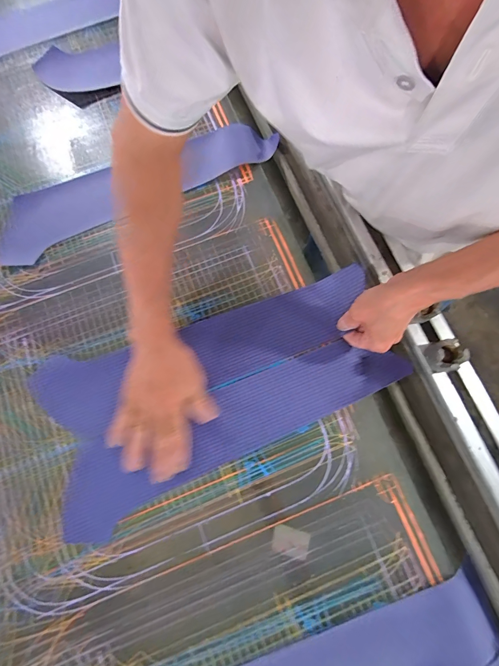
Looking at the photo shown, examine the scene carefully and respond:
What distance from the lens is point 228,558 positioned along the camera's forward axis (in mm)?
375

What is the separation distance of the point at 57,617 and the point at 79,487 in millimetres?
137

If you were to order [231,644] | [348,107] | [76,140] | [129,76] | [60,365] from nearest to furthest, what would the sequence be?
[348,107] → [129,76] → [231,644] → [60,365] → [76,140]

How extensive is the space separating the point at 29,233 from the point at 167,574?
19.56 inches

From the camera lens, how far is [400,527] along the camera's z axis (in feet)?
1.238

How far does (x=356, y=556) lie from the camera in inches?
14.59

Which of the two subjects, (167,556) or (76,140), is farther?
(76,140)

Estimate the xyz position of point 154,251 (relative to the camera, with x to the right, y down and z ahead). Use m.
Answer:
(-0.106, -0.091, 0.355)

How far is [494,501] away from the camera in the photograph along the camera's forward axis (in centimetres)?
36.4

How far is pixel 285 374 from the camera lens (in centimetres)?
42.5

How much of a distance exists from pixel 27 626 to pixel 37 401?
250 mm

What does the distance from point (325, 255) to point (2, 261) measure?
18.61 inches

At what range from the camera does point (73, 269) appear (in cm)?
45.6

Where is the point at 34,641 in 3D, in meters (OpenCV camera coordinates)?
(-0.240, 0.345, 0.354)

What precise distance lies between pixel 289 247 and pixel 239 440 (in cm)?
27.6

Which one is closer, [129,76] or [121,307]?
[129,76]

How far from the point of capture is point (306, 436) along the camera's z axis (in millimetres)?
403

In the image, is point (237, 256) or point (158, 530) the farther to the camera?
point (237, 256)

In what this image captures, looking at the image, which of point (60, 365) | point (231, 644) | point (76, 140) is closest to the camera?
point (231, 644)

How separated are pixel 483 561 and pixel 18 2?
1092 mm

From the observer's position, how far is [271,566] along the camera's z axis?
0.370m

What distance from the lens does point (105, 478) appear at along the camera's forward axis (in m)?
0.389

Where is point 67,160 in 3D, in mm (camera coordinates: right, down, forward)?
(-282, -267, 490)
